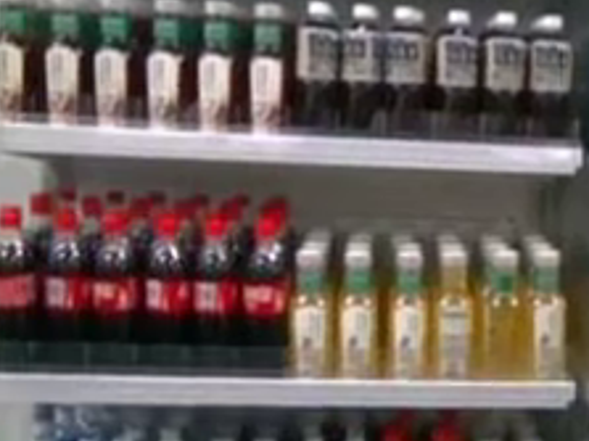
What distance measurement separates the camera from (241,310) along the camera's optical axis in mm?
1349

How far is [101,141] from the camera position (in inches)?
52.80

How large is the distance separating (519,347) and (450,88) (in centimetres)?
41.1

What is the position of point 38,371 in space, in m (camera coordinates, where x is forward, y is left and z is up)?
(1.352, 0.355, -0.217)

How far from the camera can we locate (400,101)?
4.351 ft

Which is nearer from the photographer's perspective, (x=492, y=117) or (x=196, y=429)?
(x=492, y=117)

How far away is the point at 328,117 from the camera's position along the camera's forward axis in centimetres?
134.8

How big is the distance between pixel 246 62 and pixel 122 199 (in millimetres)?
353

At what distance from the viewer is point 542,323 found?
128.9cm

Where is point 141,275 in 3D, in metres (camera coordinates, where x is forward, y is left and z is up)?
(1.363, 0.215, -0.083)

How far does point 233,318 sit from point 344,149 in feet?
0.993

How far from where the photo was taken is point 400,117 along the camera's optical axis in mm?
1330

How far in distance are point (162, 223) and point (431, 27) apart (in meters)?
0.517

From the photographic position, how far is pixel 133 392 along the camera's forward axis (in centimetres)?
132.0

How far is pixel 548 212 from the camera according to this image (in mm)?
1472

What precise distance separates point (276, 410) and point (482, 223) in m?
0.491

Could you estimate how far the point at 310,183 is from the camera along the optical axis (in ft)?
5.278

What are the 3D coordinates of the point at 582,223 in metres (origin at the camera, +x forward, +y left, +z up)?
(1.279, -0.438, -0.003)

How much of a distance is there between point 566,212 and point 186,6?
0.660 meters
